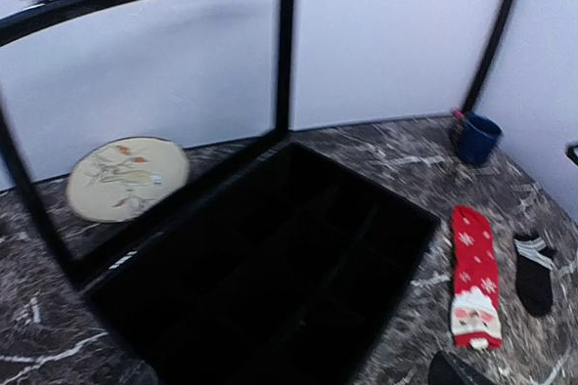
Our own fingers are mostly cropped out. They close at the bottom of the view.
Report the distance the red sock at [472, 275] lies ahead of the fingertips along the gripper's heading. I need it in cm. 27.9 centimeters
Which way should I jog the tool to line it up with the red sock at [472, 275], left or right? right
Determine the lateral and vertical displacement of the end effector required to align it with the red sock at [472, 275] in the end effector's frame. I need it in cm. right by 26.1 centimeters, down by 17.6 centimeters
